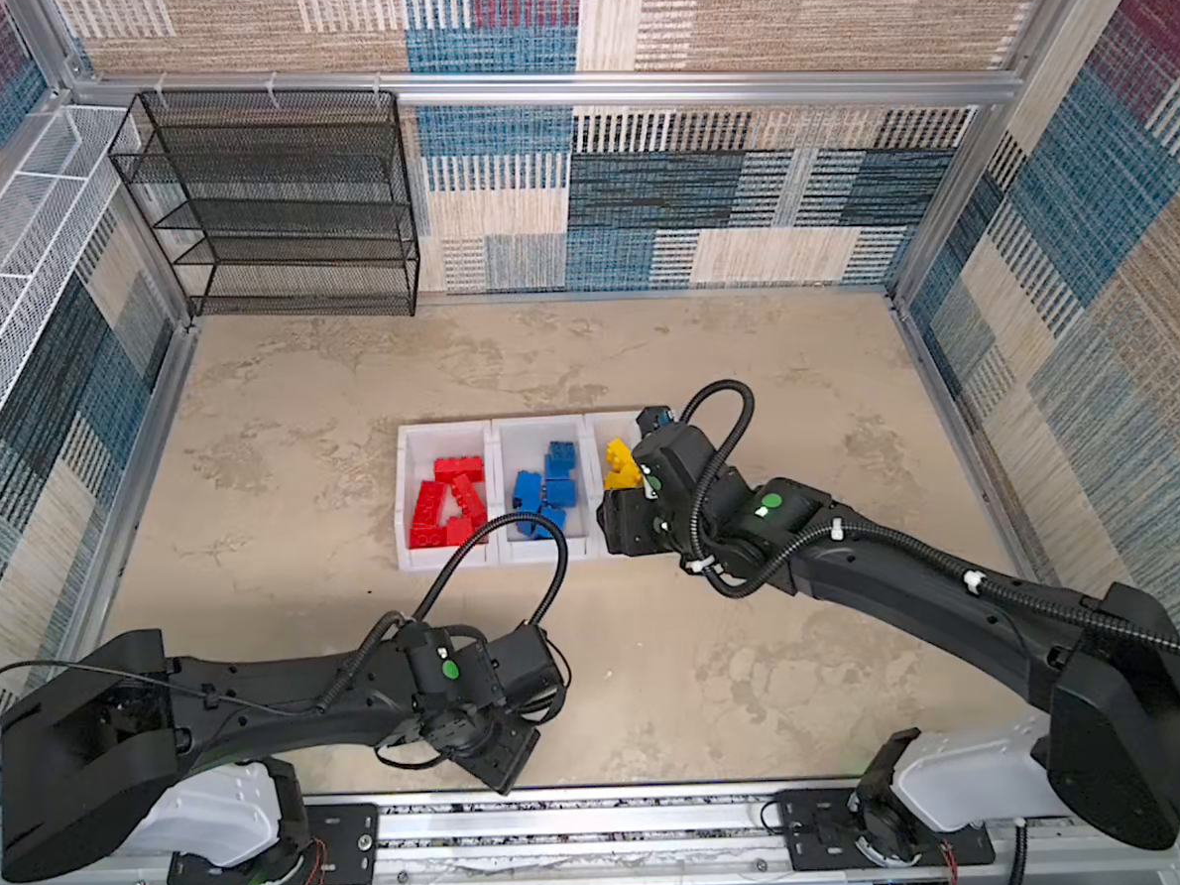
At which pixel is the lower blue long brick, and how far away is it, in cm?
(560, 490), 99.5 cm
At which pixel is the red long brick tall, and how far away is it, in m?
(426, 531), 0.942 m
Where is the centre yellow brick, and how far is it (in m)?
(622, 465), 0.983 m
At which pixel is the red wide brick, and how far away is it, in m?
(447, 469), 0.994 m
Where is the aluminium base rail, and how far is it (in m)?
(461, 867), 0.739 m
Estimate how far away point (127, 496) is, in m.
1.058
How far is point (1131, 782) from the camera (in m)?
0.419
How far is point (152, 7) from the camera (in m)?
0.884
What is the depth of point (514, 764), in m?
0.717
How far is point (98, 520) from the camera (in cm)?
102.0
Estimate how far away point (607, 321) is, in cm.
119.8
